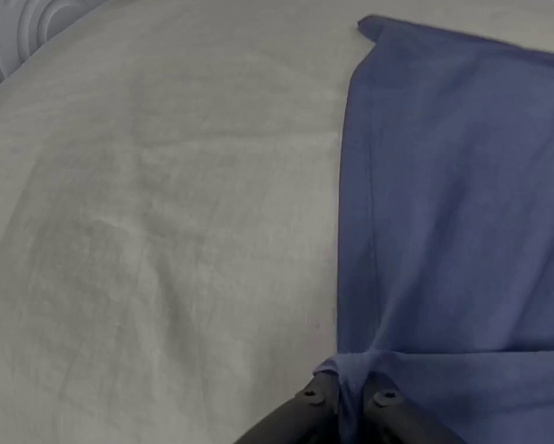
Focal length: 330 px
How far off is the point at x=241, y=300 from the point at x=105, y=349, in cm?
7.9 centimetres
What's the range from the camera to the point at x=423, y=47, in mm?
302 millimetres
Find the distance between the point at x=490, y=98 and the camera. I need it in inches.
9.2 inches
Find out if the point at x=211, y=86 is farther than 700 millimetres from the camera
No
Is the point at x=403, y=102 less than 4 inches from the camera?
No
